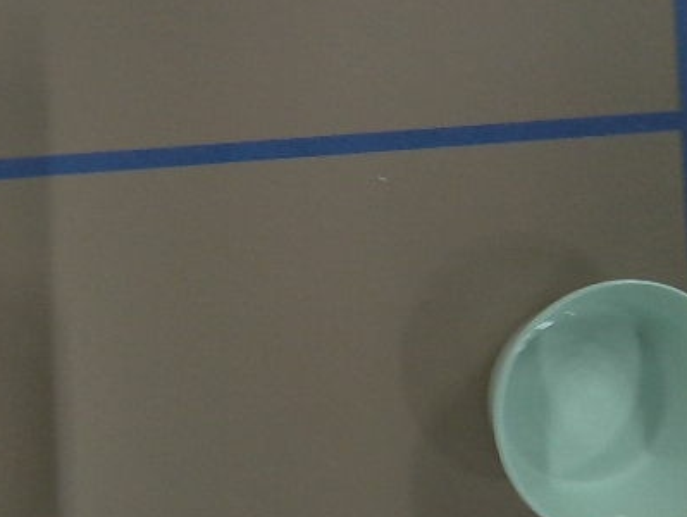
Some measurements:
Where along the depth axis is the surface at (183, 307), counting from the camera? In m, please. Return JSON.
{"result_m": 0.385}
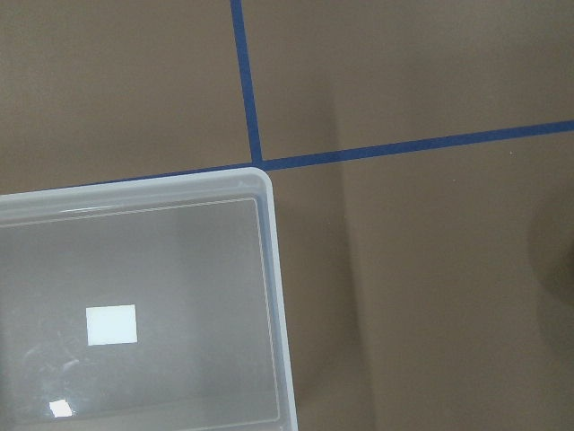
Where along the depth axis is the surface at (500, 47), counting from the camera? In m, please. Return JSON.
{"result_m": 0.398}
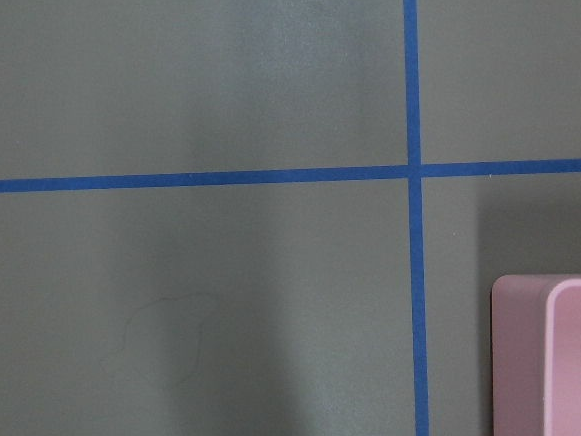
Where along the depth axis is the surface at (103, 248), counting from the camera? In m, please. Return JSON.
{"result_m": 0.363}
